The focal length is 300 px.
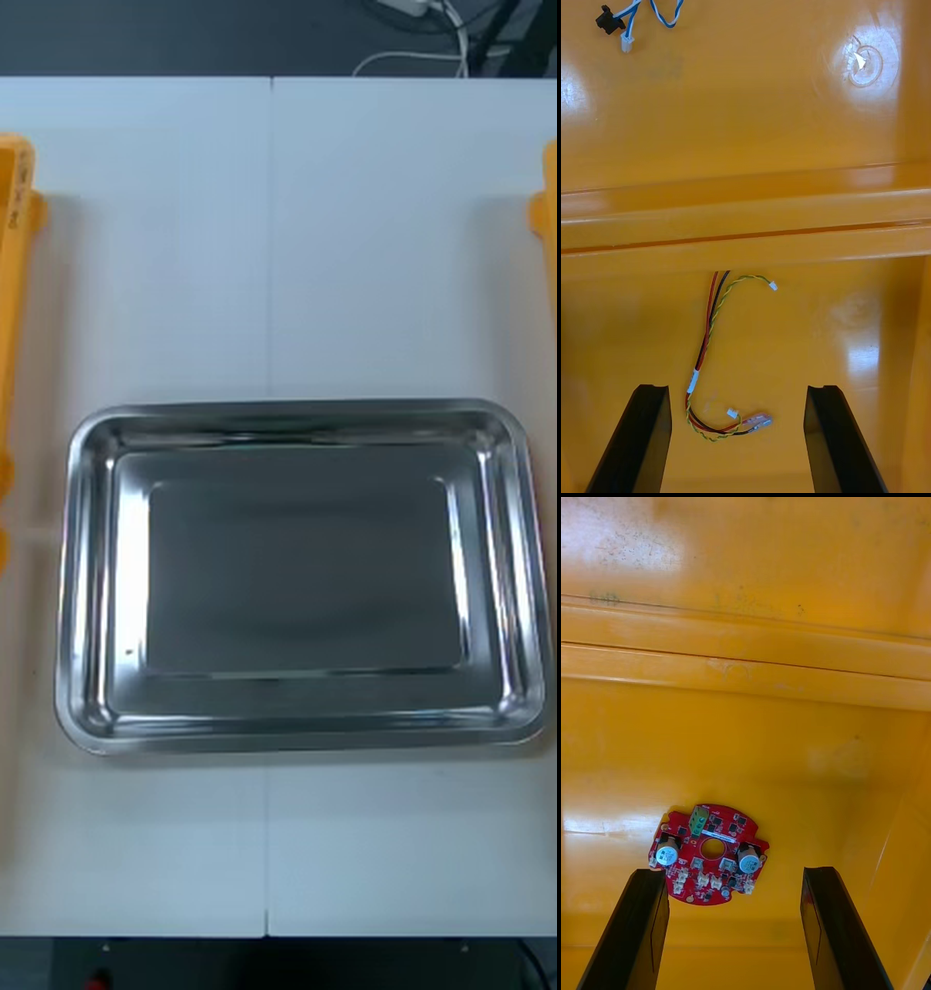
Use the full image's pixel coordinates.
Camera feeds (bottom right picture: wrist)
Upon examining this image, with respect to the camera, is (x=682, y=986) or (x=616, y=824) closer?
(x=616, y=824)

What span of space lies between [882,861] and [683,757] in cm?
20.1

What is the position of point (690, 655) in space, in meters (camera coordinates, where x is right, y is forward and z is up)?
(-0.021, 0.133, 0.035)

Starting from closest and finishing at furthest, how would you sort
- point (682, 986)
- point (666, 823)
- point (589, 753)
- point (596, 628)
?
point (596, 628) → point (589, 753) → point (666, 823) → point (682, 986)

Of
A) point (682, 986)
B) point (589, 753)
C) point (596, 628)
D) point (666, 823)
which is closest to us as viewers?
point (596, 628)

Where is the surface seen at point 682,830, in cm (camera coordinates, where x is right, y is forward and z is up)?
(-4.4, 23.5, -7.3)

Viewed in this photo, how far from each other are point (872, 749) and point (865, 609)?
0.100 meters

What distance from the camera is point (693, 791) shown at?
23.1 centimetres

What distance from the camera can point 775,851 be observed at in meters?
0.258

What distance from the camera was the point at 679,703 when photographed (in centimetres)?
20.6

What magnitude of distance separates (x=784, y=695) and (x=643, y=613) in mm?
105

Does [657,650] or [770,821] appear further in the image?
[770,821]

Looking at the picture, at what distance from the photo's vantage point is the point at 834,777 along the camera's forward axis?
23.5 cm

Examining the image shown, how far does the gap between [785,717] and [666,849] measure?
12.8 cm

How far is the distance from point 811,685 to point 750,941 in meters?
0.278

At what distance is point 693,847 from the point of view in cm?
23.9

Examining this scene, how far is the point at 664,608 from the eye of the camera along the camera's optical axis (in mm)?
184

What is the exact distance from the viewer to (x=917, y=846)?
233mm

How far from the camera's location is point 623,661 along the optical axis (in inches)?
5.20

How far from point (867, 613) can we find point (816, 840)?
0.589 feet

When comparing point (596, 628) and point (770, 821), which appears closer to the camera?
point (596, 628)

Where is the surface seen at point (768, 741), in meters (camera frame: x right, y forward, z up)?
(0.022, 0.221, -0.004)

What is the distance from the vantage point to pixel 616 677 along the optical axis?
13.5 cm
